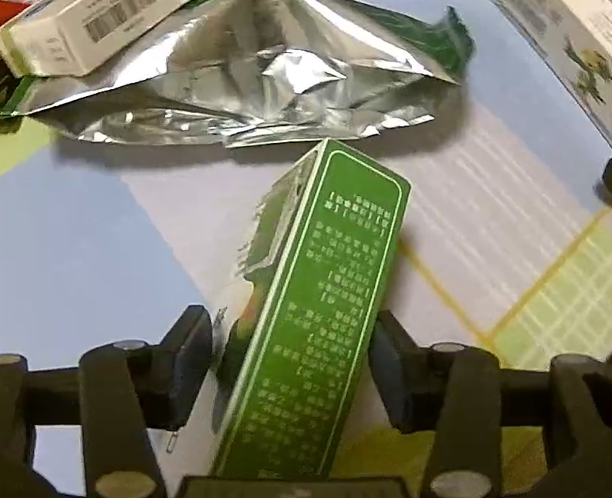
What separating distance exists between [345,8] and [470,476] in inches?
7.27

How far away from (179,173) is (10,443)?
171mm

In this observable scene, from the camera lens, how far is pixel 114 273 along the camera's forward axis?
21.2cm

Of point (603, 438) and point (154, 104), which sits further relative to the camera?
point (154, 104)

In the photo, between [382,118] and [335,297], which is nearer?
[335,297]

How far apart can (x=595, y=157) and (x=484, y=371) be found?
0.609 ft

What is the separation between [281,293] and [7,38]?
178 millimetres

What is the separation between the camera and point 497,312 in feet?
0.689

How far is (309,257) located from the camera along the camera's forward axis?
131mm

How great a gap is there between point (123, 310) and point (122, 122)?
0.071 meters

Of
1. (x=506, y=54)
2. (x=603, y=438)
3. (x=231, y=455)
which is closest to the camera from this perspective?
(x=603, y=438)

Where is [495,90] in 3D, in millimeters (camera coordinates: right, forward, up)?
(89, 250, 72)

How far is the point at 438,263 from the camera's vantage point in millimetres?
217

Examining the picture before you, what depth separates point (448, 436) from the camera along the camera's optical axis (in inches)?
2.98

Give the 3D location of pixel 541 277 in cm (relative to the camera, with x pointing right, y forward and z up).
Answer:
(9.4, 21.5, -1.3)

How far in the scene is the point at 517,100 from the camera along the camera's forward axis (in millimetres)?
248

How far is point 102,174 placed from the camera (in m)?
0.229

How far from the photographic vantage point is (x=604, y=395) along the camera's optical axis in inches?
3.38

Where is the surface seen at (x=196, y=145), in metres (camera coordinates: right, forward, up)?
(-0.046, 0.235, 0.043)

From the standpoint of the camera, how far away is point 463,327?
0.208 meters

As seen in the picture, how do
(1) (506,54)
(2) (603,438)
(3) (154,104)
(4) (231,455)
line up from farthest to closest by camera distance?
(1) (506,54)
(3) (154,104)
(4) (231,455)
(2) (603,438)

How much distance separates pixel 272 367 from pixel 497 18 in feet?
0.753

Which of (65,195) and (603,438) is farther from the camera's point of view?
(65,195)
